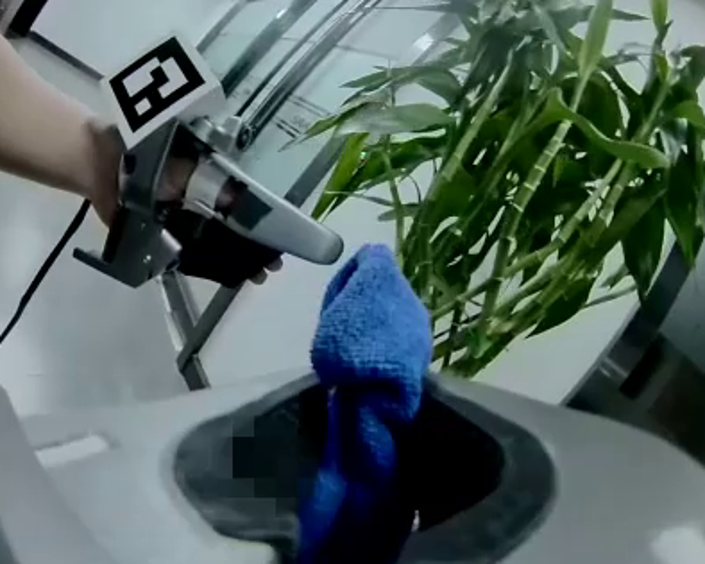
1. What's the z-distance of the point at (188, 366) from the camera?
About 132.2 cm.
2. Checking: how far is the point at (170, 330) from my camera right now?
About 151.8 cm.
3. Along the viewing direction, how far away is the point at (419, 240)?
About 32.8 cm.
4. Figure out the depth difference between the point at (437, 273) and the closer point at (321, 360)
About 25.7 cm.
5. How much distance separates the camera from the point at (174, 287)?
About 165.6 cm.
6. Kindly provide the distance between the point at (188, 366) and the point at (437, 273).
About 145.5 cm.
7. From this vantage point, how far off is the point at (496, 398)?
About 7.7 cm.
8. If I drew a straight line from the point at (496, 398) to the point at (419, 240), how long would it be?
About 26.9 cm.
